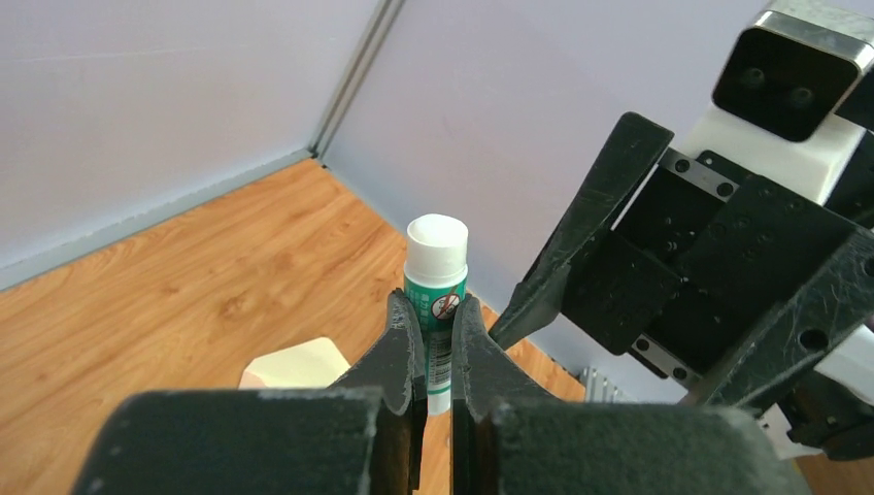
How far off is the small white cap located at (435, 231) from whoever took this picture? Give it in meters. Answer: 0.124m
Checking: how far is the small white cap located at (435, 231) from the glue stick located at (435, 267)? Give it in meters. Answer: 0.010m
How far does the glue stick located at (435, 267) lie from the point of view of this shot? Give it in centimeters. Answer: 12.1cm
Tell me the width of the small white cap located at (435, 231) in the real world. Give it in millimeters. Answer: 16mm
